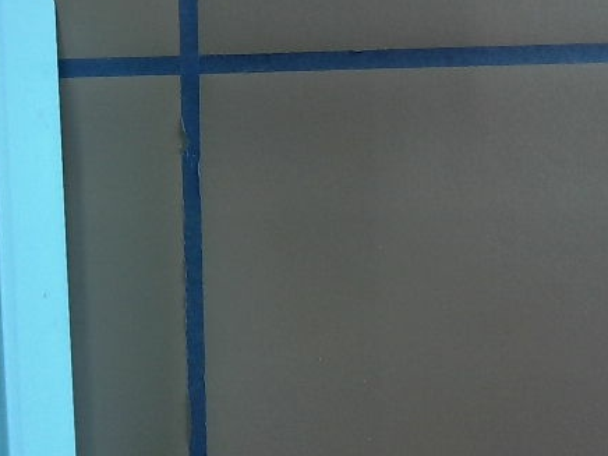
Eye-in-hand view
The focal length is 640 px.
**Question:** depth of the spot at pixel column 534, row 286
(in inches) Leave out the unit.
**Answer:** 14.3

**Question:** depth of the spot at pixel column 492, row 237
(in inches) Leave out the unit.
**Answer:** 14.1

**Question:** depth of the spot at pixel column 460, row 329
(in inches) Leave out the unit.
**Answer:** 14.3

**Question:** depth of the spot at pixel column 255, row 76
(in inches) Leave out the unit.
**Answer:** 13.5

**Question:** depth of the spot at pixel column 504, row 339
(in inches) Leave out the unit.
**Answer:** 14.4

